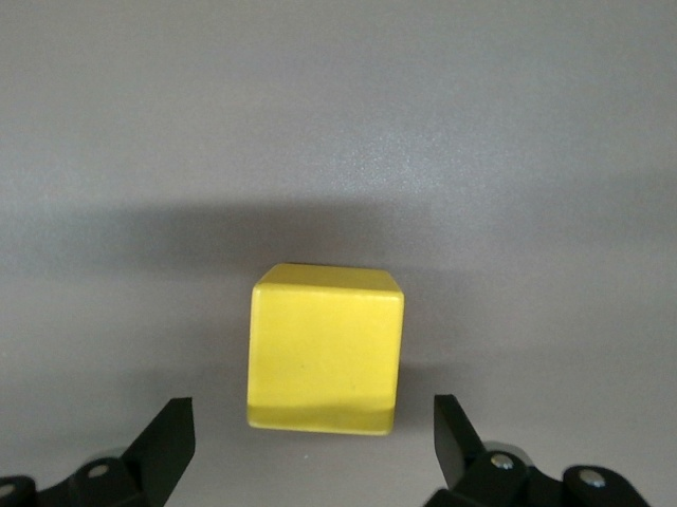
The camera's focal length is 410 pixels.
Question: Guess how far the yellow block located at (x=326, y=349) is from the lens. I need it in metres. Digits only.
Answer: 0.133

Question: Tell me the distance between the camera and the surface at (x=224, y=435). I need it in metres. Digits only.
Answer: 0.186

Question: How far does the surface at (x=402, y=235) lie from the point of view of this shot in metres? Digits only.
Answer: 0.175

